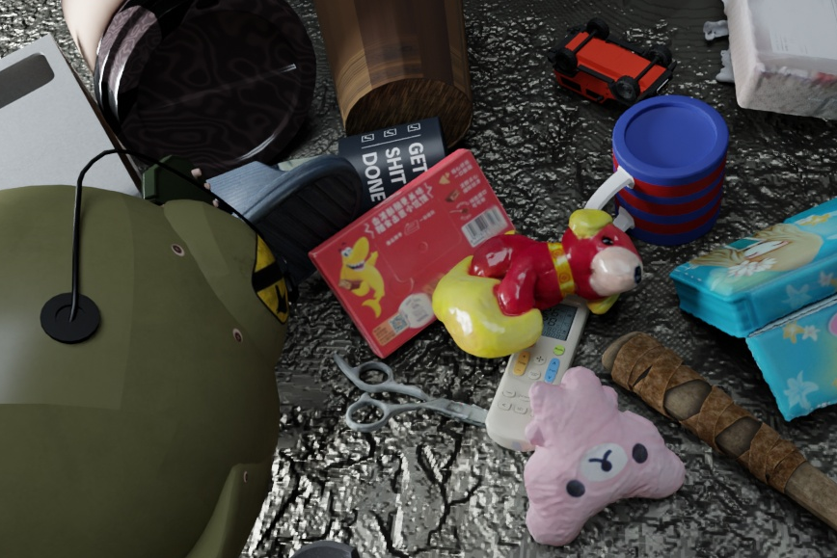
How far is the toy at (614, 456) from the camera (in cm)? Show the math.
Edge pixels: (571, 368), (570, 542)
Real span ≈ 10.2 cm
Apparent span = √((571 - 570)² + (542 - 368)²) = 174 px
Focal length ≈ 880 px
Depth = focal length × real span / apparent span = 880 × 10.2 / 174 = 51.6 cm
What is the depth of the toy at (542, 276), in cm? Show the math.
Edge pixels: (443, 325), (630, 238)
Real span ≈ 13.6 cm
Apparent span = √((630 - 443)² + (325 - 238)²) = 206 px
Depth = focal length × real span / apparent span = 880 × 13.6 / 206 = 58.1 cm
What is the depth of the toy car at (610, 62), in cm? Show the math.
Edge pixels: (557, 42), (663, 86)
Real span ≈ 9.1 cm
Apparent span = √((663 - 557)² + (86 - 42)²) = 115 px
Depth = focal length × real span / apparent span = 880 × 9.1 / 115 = 69.6 cm
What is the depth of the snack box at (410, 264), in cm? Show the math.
Edge pixels: (342, 308), (497, 198)
Real span ≈ 13.2 cm
Apparent span = √((497 - 342)² + (308 - 198)²) = 190 px
Depth = focal length × real span / apparent span = 880 × 13.2 / 190 = 61.1 cm
